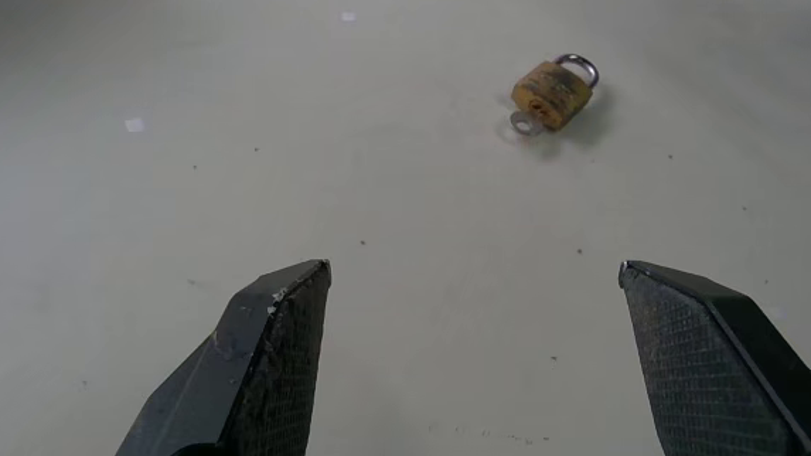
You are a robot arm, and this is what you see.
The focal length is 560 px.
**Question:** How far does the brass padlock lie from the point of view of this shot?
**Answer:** 0.205 m.

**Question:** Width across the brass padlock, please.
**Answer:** 0.023 m.

